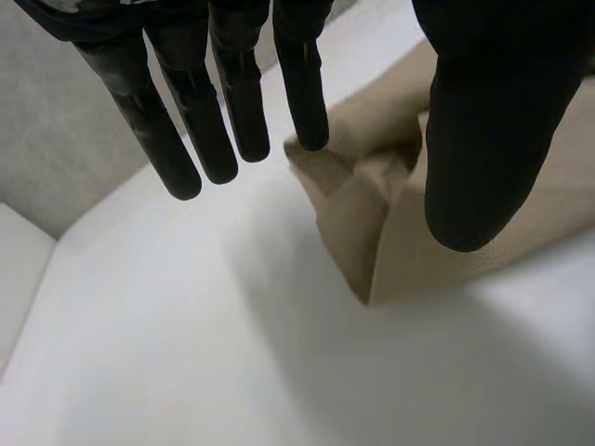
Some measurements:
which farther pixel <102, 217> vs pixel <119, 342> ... Pixel <102, 217>.
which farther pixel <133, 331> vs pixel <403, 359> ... Pixel <133, 331>.
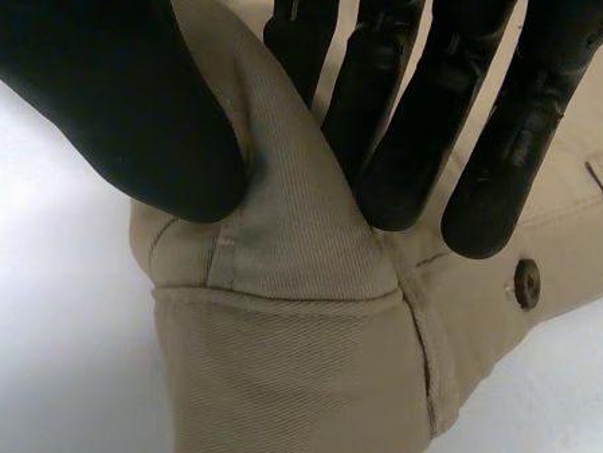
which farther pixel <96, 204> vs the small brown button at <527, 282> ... The small brown button at <527, 282>.
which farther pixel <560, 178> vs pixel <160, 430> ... Pixel <560, 178>.
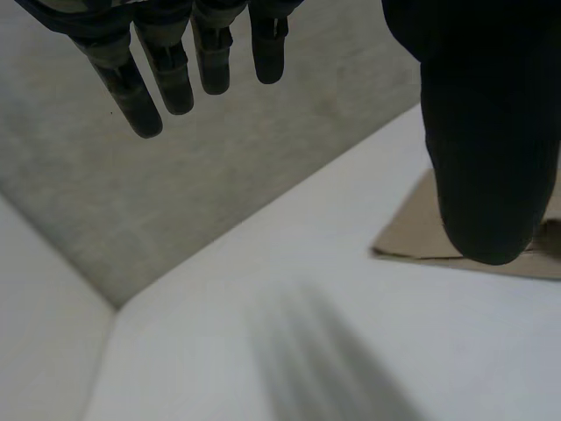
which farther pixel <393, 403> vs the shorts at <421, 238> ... The shorts at <421, 238>.
